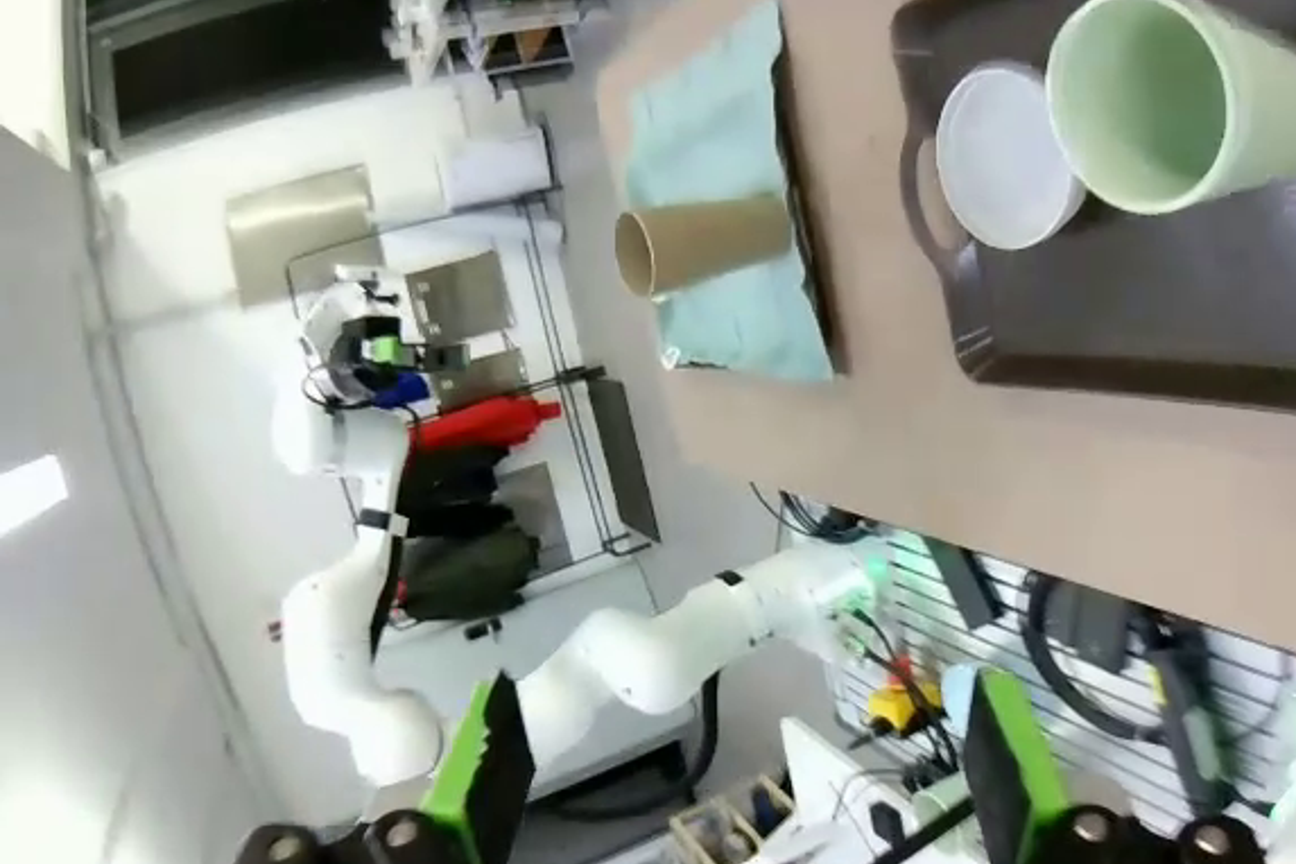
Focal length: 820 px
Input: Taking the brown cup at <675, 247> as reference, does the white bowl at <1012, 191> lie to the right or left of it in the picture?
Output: right
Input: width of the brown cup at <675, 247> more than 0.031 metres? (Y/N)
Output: Y
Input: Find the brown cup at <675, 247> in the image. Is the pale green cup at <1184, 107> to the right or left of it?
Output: right
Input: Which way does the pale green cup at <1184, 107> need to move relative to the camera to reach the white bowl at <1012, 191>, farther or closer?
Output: farther
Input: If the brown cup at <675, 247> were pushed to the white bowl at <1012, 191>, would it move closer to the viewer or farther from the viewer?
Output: closer
